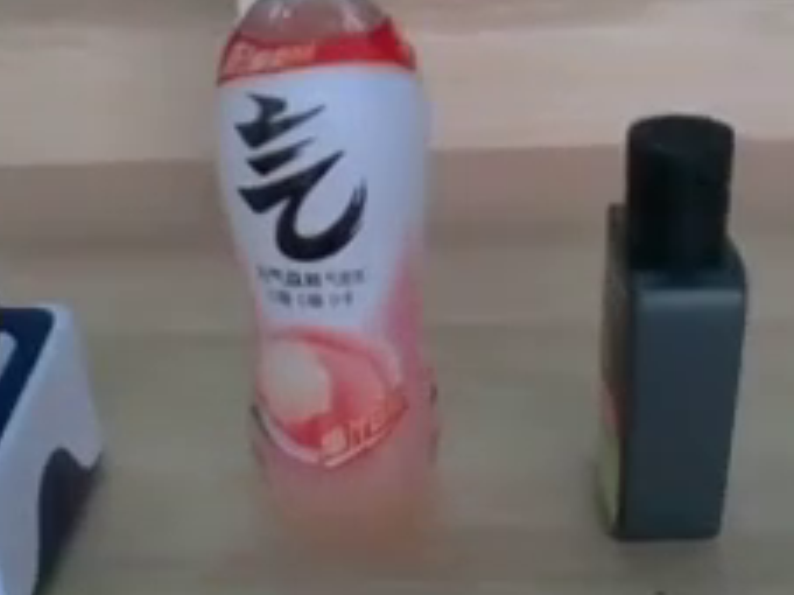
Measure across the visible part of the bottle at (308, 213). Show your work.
Real size ≈ 5.6 cm
Edges: (230, 216), (422, 211)
Apparent size = √((422 − 230)² + (216 − 211)²) = 192 px
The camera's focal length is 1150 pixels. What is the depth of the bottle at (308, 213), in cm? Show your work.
Depth = focal length × real size / apparent size = 1150 × 5.6 / 192 = 33.5 cm
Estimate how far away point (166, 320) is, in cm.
53.7
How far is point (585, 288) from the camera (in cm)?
54.1
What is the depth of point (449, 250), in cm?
58.1
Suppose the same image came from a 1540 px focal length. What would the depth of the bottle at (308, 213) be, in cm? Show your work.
Depth = focal length × real size / apparent size = 1540 × 5.6 / 192 = 44.9 cm
